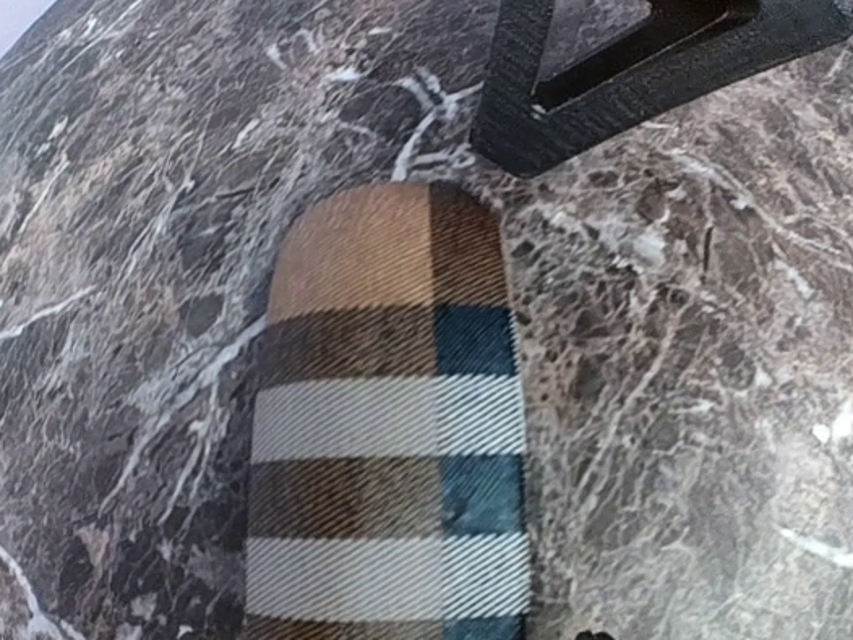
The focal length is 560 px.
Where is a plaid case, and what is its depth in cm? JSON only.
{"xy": [388, 566], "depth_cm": 11.2}
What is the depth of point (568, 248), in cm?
15.8
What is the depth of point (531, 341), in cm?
15.2
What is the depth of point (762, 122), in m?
0.158
